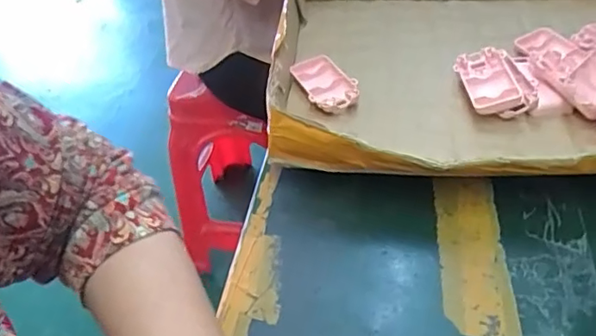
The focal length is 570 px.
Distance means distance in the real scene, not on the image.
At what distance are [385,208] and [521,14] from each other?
16.07 inches

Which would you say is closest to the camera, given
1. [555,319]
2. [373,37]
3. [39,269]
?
[39,269]

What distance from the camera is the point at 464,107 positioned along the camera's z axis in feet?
1.873

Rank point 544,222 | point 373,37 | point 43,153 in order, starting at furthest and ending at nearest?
point 373,37 > point 544,222 > point 43,153

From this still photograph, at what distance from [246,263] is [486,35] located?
0.424m

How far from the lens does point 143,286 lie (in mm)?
298

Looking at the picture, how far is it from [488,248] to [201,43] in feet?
2.352

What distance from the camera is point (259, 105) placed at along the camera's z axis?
107.7 centimetres

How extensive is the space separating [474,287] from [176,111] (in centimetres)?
89.8

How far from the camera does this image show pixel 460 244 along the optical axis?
43.9cm

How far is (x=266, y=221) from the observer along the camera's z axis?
476 millimetres

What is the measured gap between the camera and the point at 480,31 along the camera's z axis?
2.225ft

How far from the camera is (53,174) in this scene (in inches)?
11.99

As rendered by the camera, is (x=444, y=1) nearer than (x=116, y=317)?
No

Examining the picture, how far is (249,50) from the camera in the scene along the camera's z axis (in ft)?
3.197

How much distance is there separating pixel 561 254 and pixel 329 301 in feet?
0.586

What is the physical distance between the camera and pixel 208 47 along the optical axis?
3.310ft

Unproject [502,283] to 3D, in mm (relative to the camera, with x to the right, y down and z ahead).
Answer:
(148, 83, 406)

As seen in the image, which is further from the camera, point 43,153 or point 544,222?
point 544,222

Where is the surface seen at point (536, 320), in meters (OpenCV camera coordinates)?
(0.162, 0.103, 0.381)

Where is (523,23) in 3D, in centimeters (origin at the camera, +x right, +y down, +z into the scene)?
(28.6, -18.2, 70.0)

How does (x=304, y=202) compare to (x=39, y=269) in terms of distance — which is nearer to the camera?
(x=39, y=269)

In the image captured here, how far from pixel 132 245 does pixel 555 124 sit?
41.7 cm
